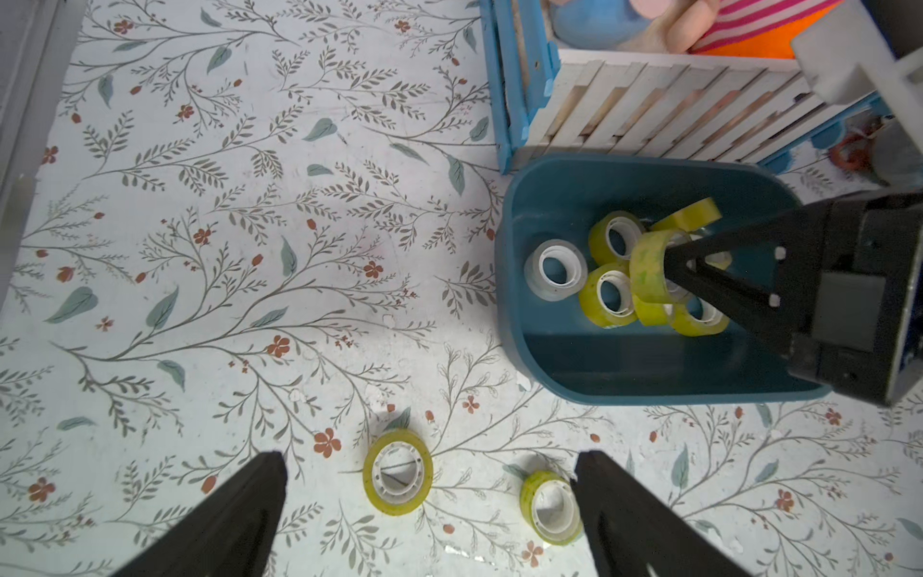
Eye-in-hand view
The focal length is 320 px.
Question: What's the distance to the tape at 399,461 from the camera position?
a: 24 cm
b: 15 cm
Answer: a

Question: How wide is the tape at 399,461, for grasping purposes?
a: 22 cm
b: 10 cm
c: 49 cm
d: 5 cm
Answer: d

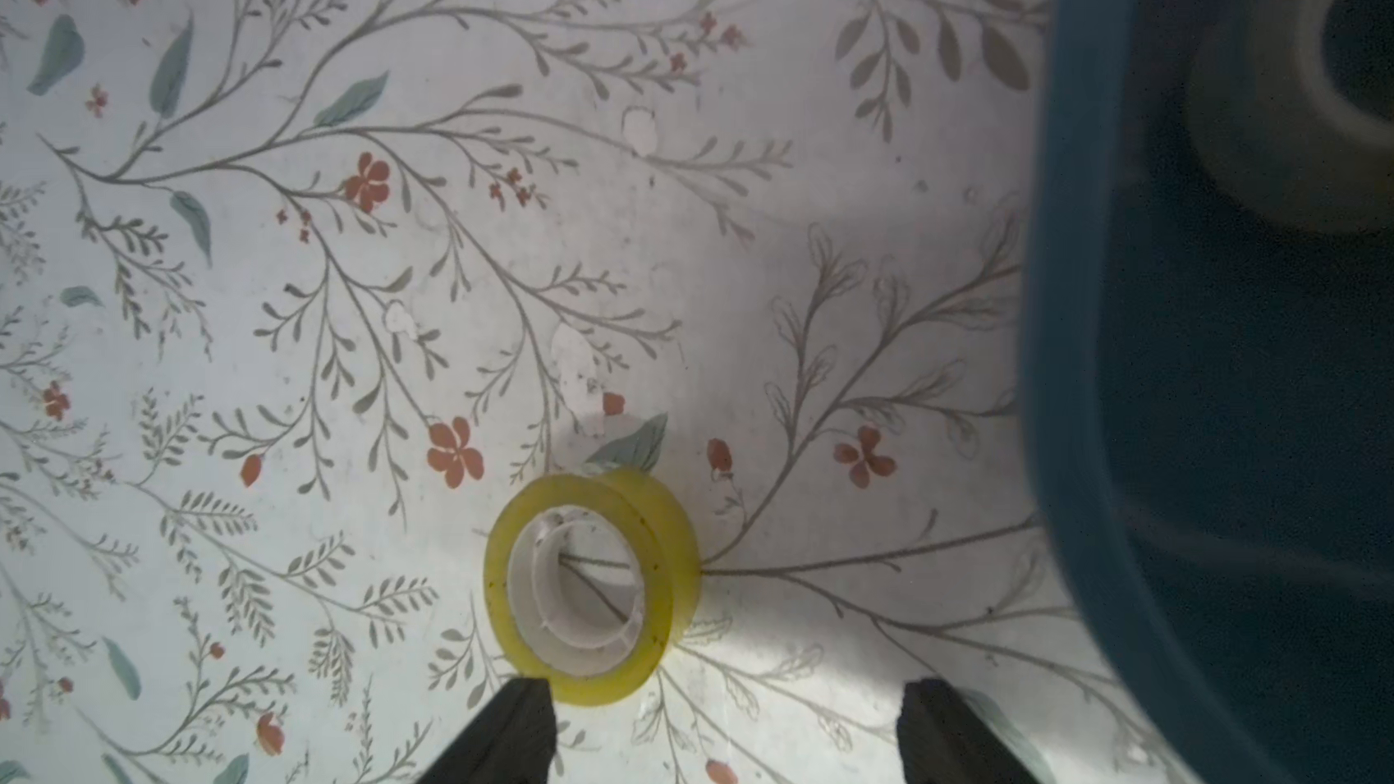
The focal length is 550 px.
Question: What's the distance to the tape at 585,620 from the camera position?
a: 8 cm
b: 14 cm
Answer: b

